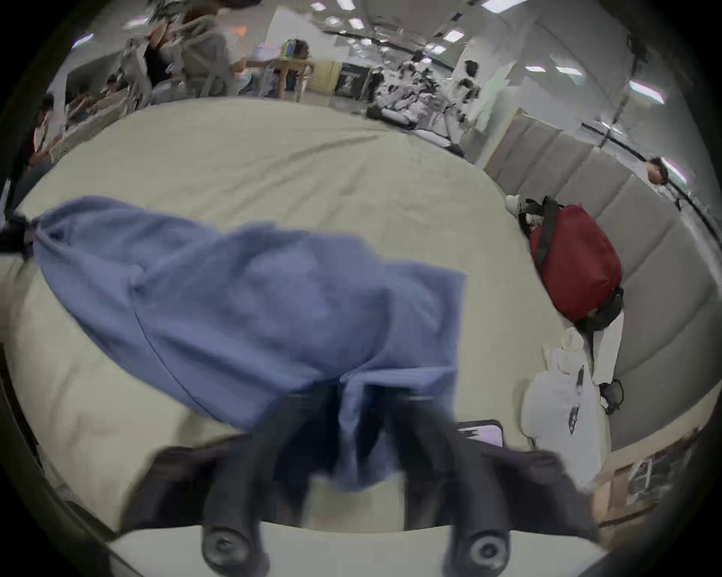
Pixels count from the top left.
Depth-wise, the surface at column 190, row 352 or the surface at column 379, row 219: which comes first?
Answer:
The surface at column 190, row 352 is closest.
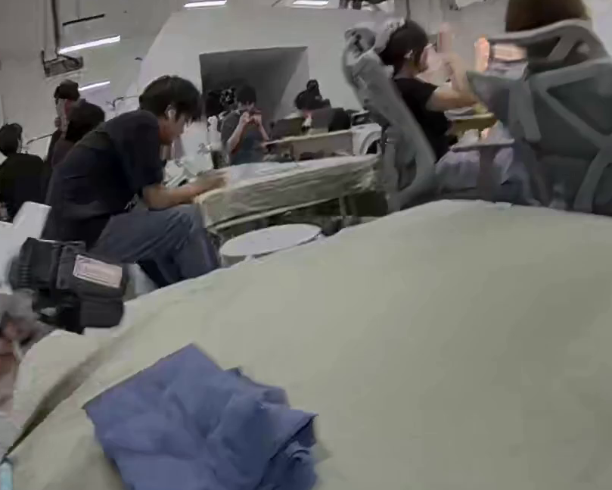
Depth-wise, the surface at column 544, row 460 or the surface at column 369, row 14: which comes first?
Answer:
The surface at column 544, row 460 is closest.
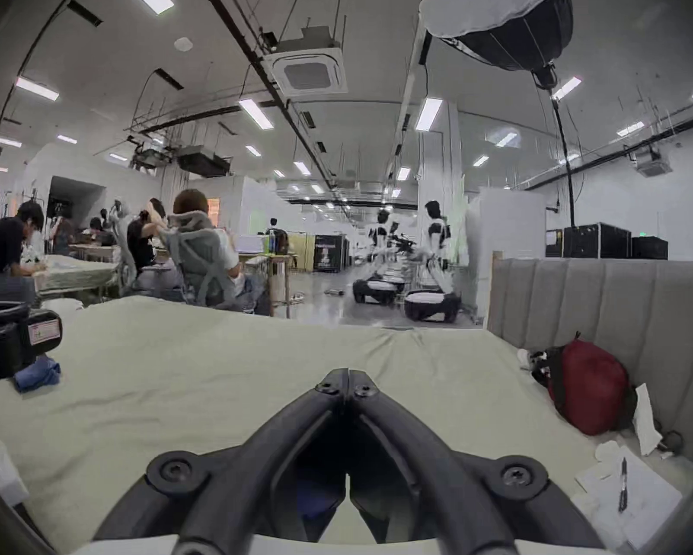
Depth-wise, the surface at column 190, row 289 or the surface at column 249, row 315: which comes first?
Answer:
The surface at column 249, row 315 is closest.
